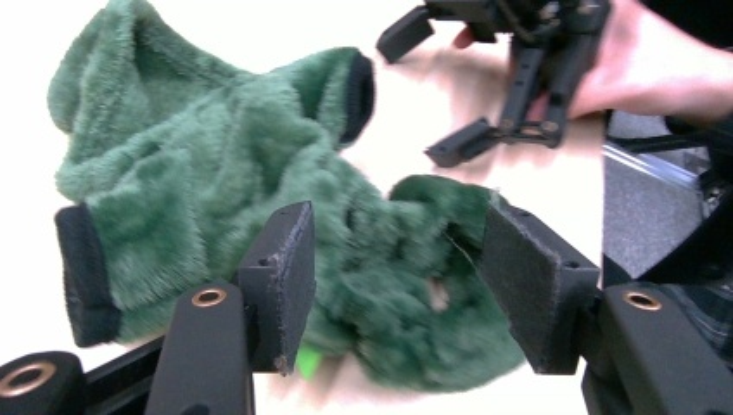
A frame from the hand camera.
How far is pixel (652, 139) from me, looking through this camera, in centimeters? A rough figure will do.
117 cm.
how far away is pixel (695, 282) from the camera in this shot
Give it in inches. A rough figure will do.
15 in.
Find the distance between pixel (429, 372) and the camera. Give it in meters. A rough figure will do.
0.15 m.
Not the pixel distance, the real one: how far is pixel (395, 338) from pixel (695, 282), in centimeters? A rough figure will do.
41 cm.
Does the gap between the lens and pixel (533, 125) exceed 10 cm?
Yes.
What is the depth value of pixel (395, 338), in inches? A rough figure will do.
6 in.
